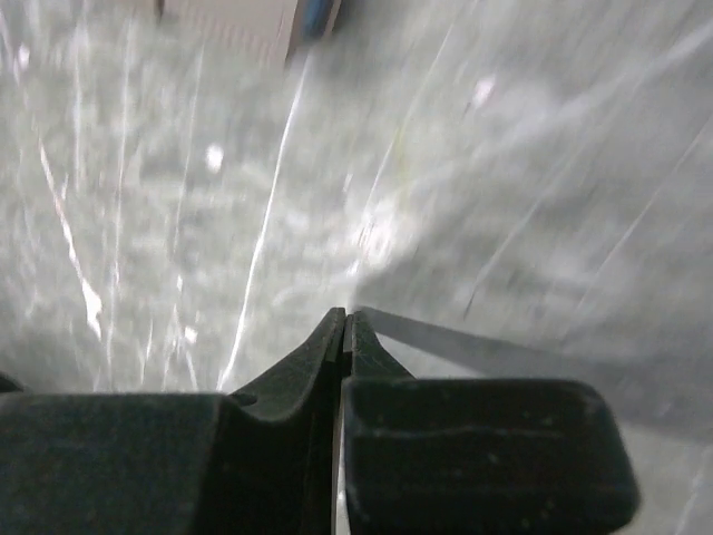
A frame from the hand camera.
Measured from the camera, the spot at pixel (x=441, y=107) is 4 in away.
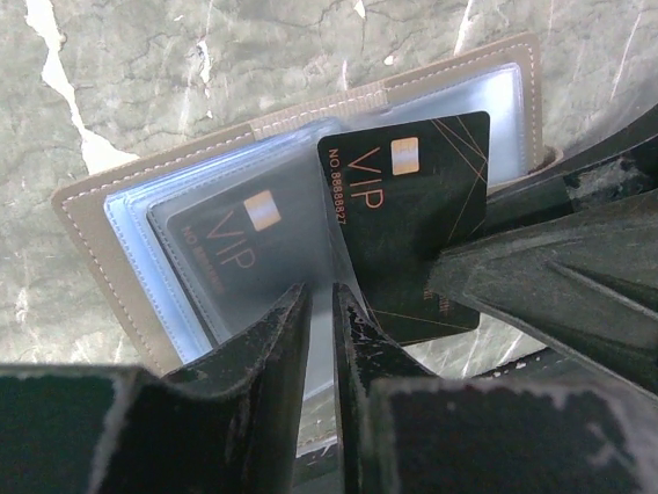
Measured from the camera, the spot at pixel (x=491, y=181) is 7 in away.
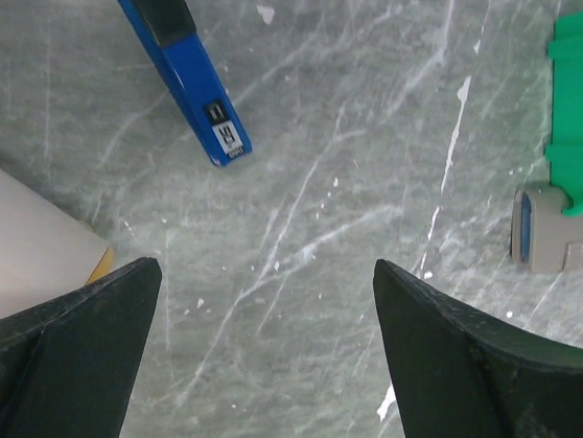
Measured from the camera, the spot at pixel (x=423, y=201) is 14 in away.
